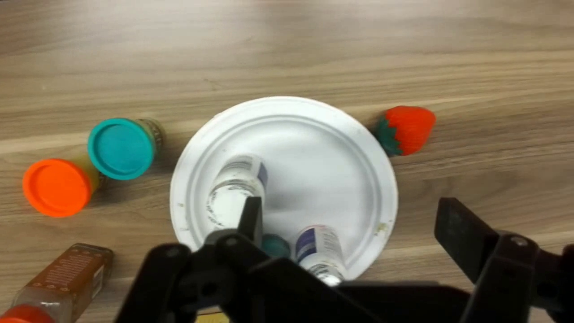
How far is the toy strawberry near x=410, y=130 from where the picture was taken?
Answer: The camera is 27.4 centimeters from the toy strawberry near x=410, y=130.
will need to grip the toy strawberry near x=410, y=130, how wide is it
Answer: Looks like 4.6 centimeters.
